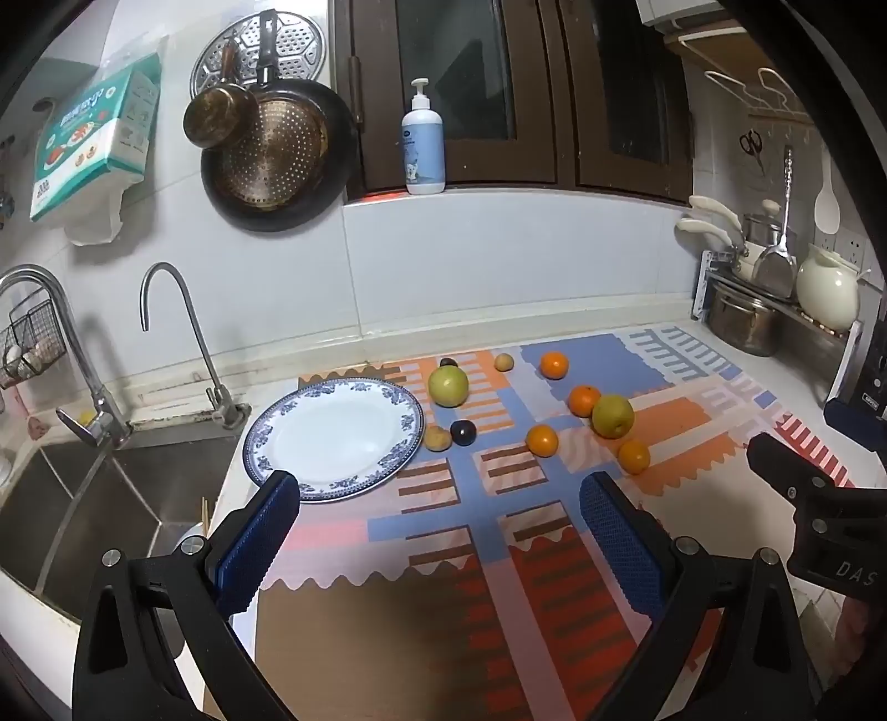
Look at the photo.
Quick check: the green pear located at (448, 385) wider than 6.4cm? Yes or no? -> no
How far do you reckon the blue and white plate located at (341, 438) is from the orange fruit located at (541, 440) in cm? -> approximately 22.0cm
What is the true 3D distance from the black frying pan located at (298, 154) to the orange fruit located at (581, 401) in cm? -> approximately 45.5cm
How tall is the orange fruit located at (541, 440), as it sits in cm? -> approximately 2.5cm
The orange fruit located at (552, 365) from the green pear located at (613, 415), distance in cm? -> approximately 13.2cm
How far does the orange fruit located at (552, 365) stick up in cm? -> approximately 3.1cm
